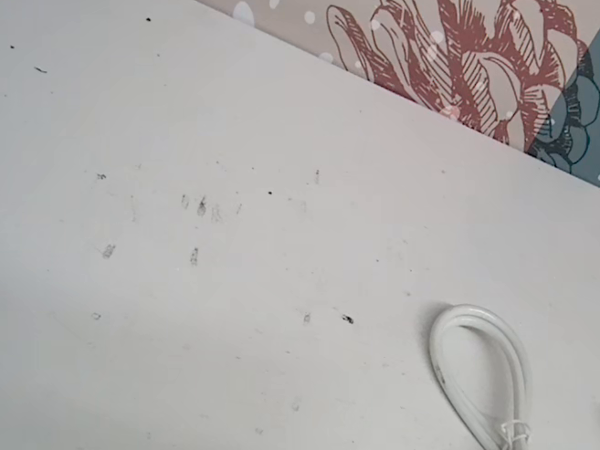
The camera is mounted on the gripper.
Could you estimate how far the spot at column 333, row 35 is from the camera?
55.7 cm
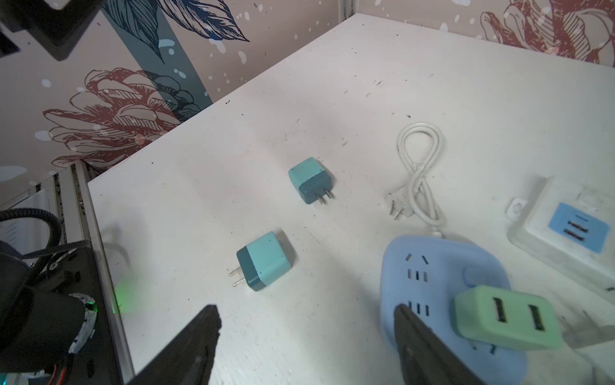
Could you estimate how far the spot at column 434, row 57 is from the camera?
41.6 cm
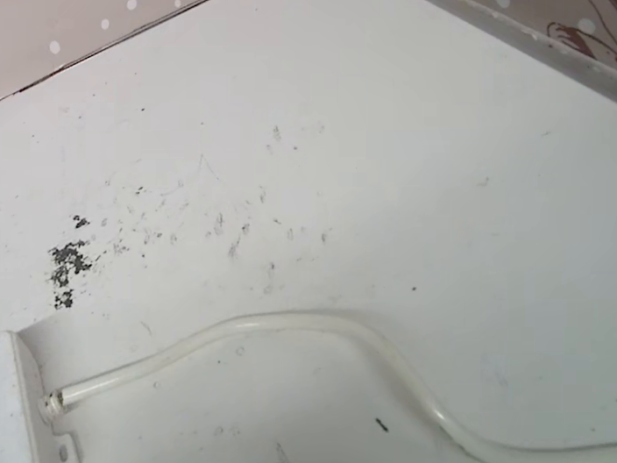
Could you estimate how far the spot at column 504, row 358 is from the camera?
26.2 cm
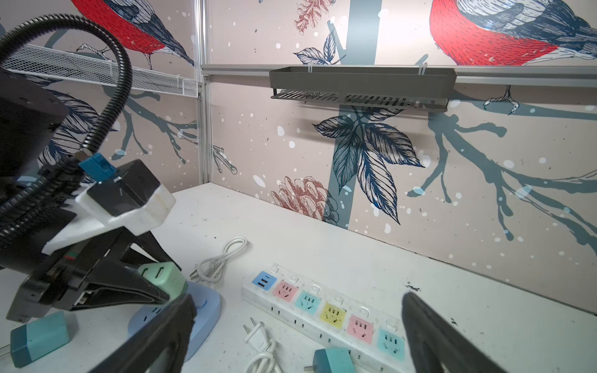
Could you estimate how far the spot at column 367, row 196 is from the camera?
63.7 cm
